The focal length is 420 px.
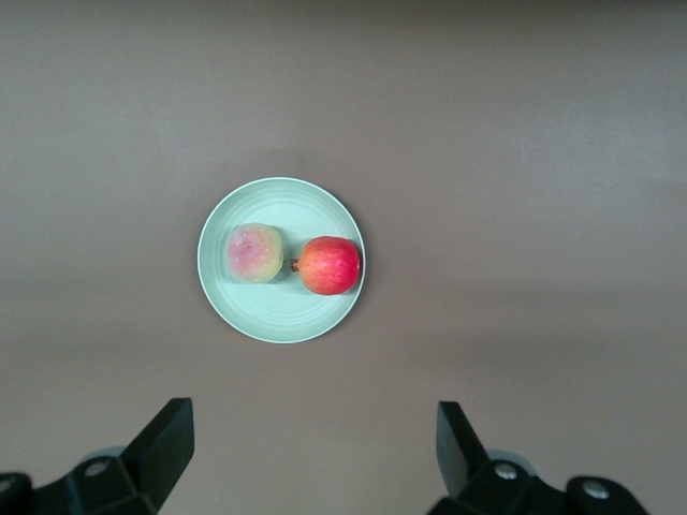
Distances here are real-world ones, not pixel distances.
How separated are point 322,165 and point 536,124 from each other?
29.0 cm

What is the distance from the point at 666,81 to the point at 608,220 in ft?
0.63

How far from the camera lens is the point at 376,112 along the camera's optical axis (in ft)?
1.81

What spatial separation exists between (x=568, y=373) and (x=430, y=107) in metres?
0.42

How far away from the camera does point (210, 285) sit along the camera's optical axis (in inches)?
22.53

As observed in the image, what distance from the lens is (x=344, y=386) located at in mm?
606

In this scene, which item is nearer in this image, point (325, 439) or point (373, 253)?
point (373, 253)

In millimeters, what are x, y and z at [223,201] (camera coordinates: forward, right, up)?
(542, -160, 76)

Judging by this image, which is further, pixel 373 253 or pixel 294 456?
pixel 294 456

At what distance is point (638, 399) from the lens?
1.959 feet

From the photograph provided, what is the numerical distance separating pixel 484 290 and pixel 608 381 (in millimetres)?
228

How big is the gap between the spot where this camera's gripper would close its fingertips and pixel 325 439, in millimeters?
501

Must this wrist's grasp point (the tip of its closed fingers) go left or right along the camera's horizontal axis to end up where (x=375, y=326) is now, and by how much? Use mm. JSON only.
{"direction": "right", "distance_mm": 52}

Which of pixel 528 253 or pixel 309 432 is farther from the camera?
pixel 309 432

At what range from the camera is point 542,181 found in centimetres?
56.0

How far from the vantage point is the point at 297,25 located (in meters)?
0.54

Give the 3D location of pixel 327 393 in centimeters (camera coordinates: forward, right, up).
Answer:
(60.8, -2.7, -19.7)

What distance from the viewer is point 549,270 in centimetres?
57.7

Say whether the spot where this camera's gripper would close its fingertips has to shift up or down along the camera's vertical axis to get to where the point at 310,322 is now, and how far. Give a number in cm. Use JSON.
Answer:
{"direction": "down", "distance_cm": 2.9}

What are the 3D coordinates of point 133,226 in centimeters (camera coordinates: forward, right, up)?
(58.2, -29.9, 4.6)

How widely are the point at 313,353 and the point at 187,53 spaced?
1.463ft

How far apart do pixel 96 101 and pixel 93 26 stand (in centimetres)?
9.6

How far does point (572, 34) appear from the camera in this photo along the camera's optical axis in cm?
53.4

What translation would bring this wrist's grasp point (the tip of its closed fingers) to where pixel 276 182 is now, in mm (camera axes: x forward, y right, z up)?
(389, -82, 161)

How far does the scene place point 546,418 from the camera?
1.983ft
